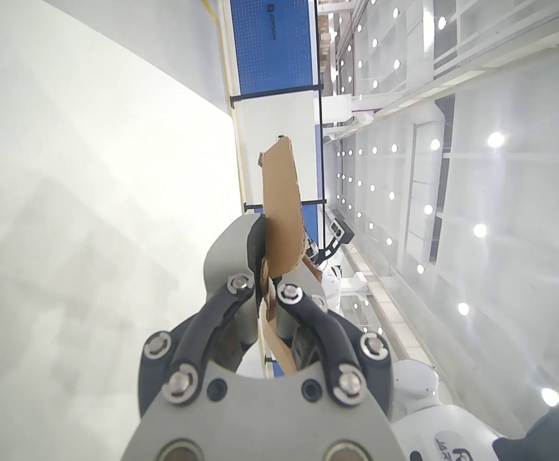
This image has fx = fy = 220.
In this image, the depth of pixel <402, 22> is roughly 180.9 in.
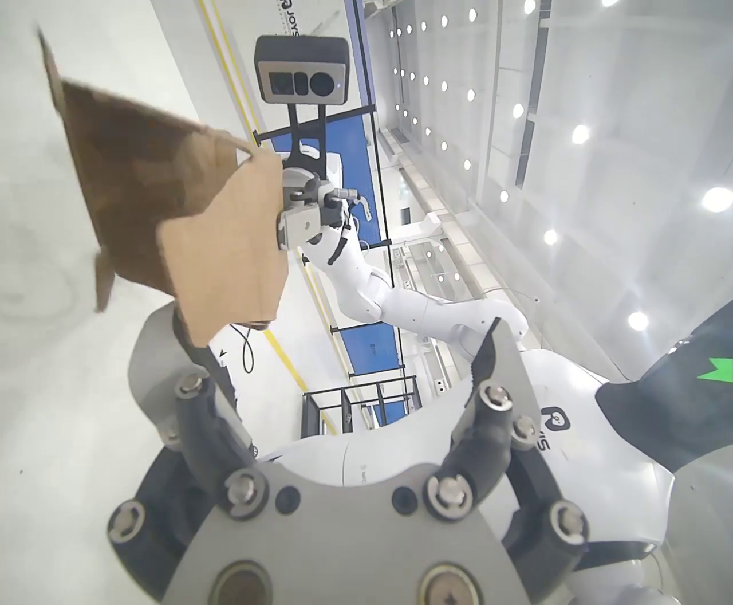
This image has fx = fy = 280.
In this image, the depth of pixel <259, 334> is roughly 79.6 in.
